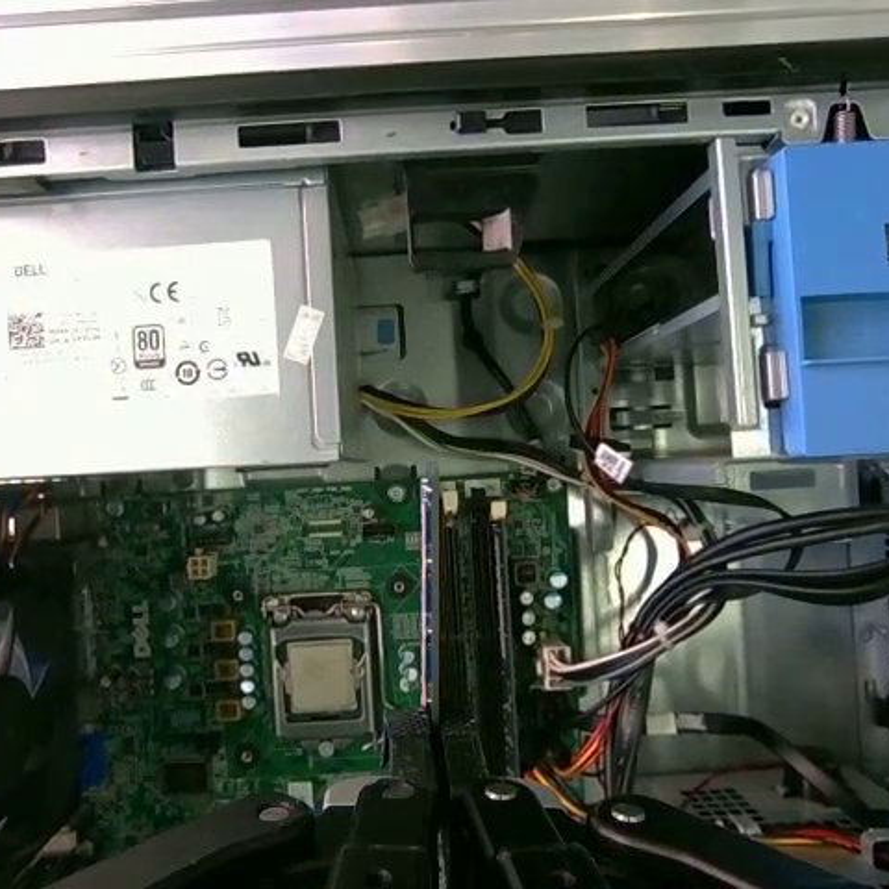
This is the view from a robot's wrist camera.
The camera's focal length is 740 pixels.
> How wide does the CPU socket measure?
48 millimeters
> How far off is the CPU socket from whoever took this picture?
335 millimeters, roughly.
